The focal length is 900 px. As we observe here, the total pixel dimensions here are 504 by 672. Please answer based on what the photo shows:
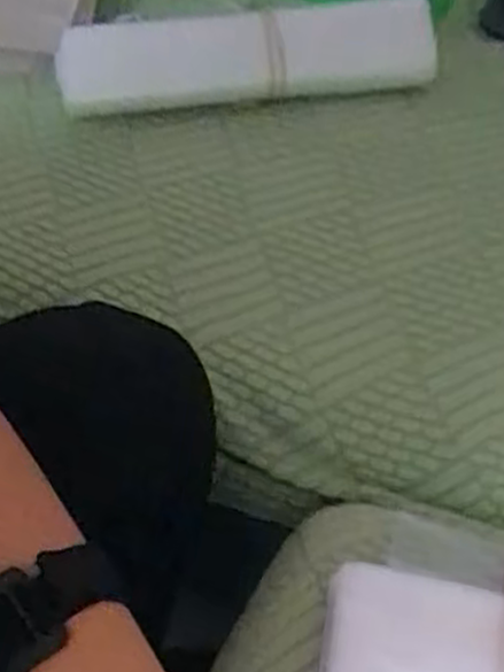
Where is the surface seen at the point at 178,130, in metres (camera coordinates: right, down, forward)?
(-0.052, -0.137, 0.646)

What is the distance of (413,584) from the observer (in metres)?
0.42

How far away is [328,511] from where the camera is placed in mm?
499

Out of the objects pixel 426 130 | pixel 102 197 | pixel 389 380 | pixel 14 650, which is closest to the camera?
pixel 14 650

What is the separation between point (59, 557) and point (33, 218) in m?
0.31

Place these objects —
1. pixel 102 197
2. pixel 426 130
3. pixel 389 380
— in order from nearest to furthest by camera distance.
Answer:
pixel 389 380
pixel 102 197
pixel 426 130

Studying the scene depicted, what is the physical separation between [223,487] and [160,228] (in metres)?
0.17

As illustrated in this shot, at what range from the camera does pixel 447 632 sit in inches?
15.58

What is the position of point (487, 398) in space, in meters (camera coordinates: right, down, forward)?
(0.127, 0.036, 0.513)

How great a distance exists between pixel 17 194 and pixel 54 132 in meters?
0.07

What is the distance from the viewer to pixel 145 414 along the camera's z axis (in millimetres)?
634

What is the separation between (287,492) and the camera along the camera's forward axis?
0.54 metres

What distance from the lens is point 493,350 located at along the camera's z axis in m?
0.54

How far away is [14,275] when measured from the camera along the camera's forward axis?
0.57 m

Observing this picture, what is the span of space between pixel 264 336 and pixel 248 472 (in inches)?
3.20

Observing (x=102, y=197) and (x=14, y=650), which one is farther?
(x=102, y=197)

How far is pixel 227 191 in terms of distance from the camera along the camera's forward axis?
60.5cm

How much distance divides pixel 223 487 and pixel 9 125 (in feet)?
0.98

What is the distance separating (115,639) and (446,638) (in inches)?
6.03

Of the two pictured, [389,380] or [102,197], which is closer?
[389,380]

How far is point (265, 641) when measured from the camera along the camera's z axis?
431mm

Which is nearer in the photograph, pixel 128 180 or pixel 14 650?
pixel 14 650

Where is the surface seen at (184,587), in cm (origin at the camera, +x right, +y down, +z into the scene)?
(-5.5, 20.8, 72.9)
